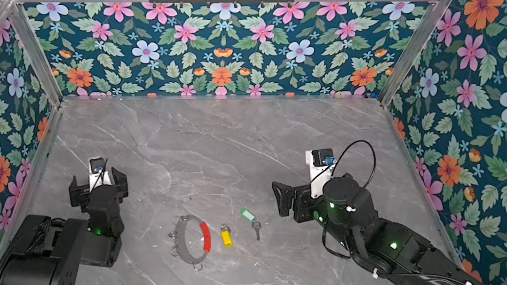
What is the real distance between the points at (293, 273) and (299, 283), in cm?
2.7
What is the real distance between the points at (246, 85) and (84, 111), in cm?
57.7
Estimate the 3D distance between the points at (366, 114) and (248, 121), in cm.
41.3
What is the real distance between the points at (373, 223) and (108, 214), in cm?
50.5
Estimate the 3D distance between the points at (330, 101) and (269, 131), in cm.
27.5
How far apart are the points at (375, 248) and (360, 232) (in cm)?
3.0
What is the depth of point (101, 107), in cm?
121.7
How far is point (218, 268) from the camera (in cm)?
86.3
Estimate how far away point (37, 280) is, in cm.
45.0
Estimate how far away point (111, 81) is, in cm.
122.0
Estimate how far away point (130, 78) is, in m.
1.205
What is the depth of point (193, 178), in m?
1.028
